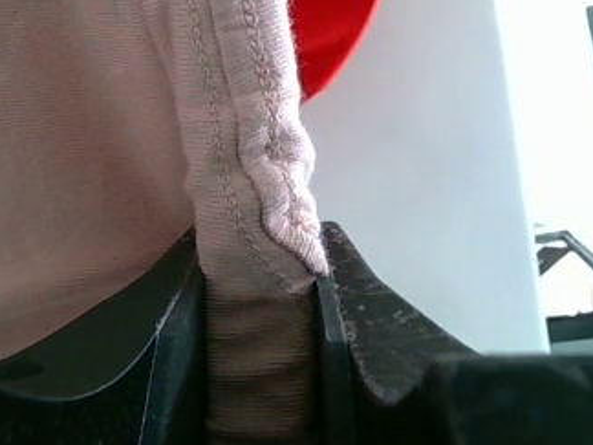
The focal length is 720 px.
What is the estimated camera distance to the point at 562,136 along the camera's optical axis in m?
2.025

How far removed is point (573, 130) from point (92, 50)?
207.1cm

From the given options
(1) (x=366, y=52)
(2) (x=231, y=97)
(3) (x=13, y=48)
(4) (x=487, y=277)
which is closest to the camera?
(2) (x=231, y=97)

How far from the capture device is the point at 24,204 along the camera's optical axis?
5.81 inches

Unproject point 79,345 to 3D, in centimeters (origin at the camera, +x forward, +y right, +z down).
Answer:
(8.4, -2.5, 1.4)

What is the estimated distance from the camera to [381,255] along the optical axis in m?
0.770

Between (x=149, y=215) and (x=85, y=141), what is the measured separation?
20 millimetres

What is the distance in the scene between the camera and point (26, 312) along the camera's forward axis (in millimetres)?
151

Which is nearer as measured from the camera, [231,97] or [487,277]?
[231,97]

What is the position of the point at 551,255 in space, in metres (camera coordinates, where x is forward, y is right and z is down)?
(2.090, 0.739, 0.092)

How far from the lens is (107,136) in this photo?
0.139 metres

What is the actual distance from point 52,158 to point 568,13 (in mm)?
2043

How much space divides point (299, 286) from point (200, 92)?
0.031 meters

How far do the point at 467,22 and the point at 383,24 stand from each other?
87 mm

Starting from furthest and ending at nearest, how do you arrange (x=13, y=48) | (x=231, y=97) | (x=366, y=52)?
1. (x=366, y=52)
2. (x=13, y=48)
3. (x=231, y=97)

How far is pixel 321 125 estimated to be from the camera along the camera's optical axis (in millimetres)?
730

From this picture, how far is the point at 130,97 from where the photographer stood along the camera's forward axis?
13.2cm

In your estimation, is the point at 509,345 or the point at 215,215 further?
the point at 509,345

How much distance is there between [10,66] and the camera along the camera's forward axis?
14.1 cm

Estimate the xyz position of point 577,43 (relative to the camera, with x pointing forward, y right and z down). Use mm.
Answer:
(1955, 784, -501)

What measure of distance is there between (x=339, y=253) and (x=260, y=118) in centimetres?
3.1

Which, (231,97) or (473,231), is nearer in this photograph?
(231,97)

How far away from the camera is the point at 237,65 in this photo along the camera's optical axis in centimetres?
9.8
